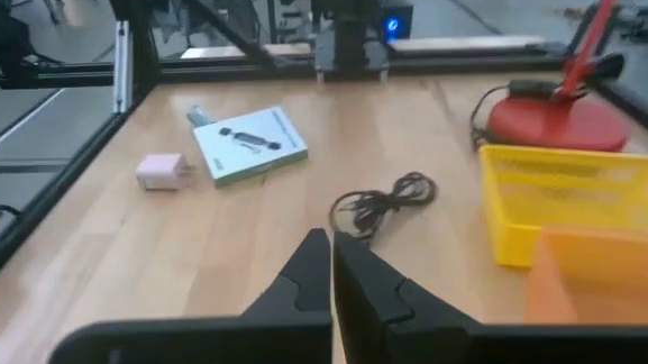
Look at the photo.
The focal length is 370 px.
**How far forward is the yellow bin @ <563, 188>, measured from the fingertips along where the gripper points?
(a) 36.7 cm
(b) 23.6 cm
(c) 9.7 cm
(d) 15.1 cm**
(b)

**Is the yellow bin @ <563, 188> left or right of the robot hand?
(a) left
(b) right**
(b)

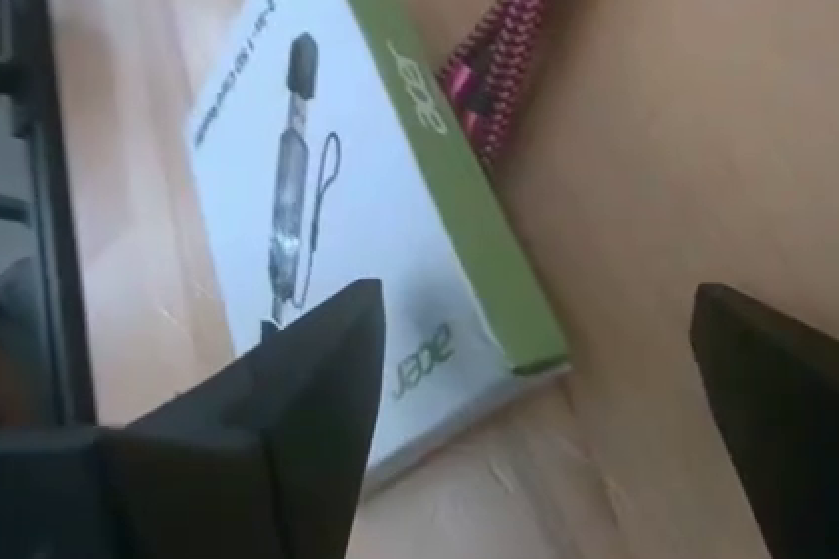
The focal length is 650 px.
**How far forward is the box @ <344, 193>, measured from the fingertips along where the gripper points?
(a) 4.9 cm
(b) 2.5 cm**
(b)

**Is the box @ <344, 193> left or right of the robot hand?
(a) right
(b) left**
(b)

